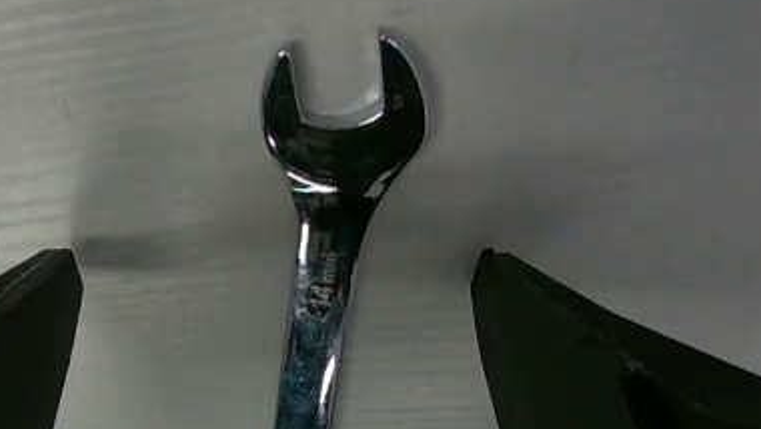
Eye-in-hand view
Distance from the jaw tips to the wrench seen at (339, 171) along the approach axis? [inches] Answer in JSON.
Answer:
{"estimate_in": 0.4}
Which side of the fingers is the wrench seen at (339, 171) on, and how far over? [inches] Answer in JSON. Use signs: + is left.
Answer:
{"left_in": -0.5}
